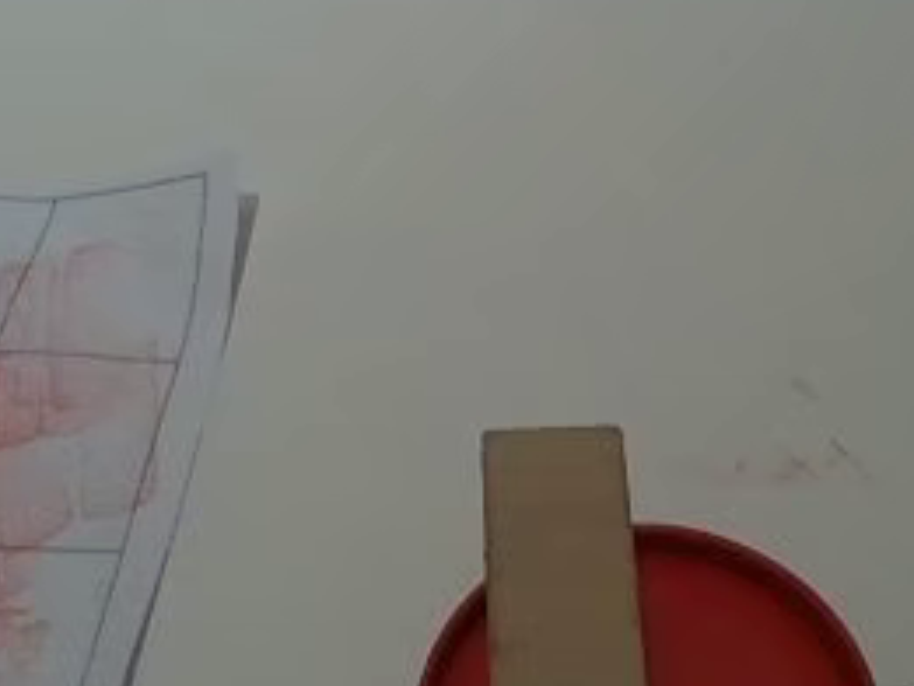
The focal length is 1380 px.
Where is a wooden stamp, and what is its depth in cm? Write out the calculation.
Position in the image: (569, 645)
Opposite edges: (489, 647), (639, 635)
Apparent span = √((639 − 489)² + (647 − 635)²) = 150 px
Actual span ≈ 1.9 cm
Distance = focal length × actual span / apparent span = 1380 × 1.9 / 150 = 17.5 cm
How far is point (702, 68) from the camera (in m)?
0.28
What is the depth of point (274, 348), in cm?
24.4
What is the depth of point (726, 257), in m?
0.25
